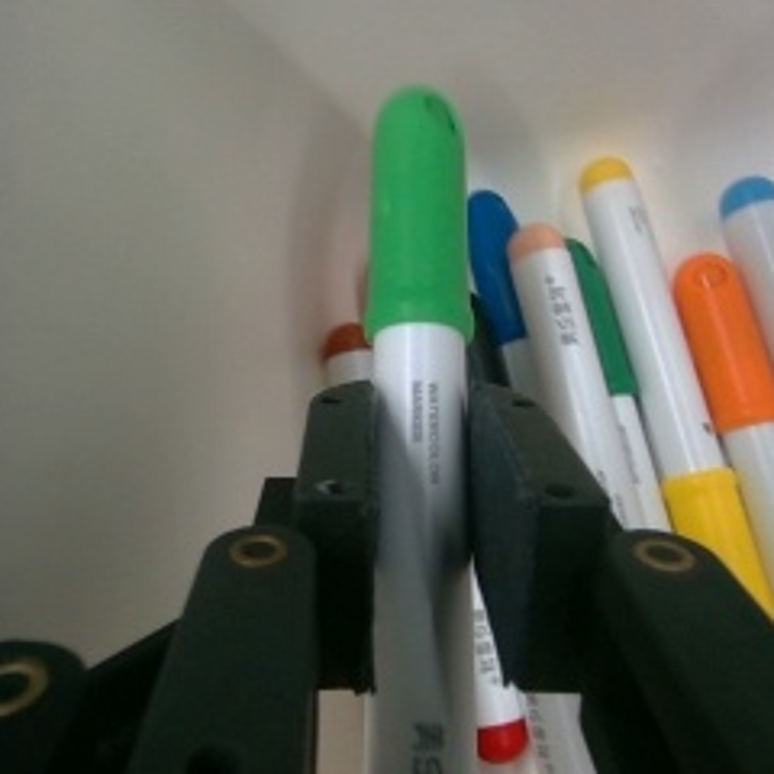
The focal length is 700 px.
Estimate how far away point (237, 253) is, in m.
0.135
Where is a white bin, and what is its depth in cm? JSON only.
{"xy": [153, 153], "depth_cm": 11.0}
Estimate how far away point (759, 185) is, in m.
0.178
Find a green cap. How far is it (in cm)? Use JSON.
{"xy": [420, 285], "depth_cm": 10.4}
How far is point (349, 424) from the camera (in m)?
0.089
